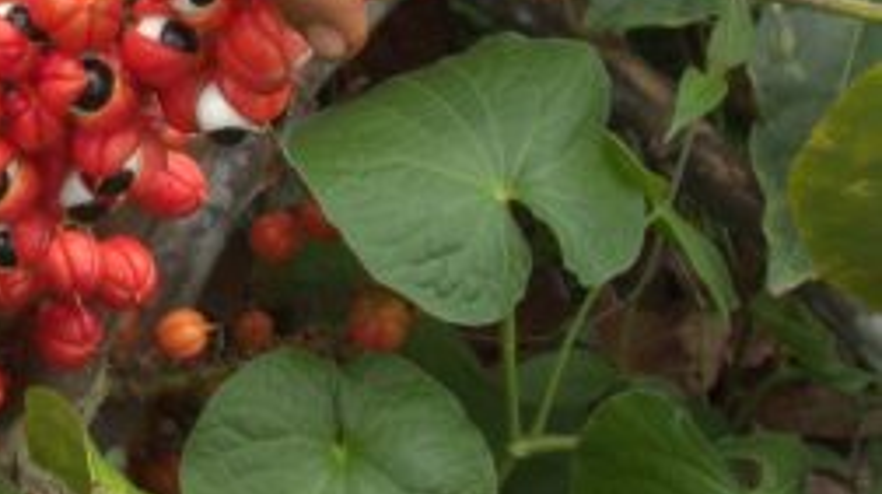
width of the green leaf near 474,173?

7.2 cm

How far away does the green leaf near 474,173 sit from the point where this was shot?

84.8 cm

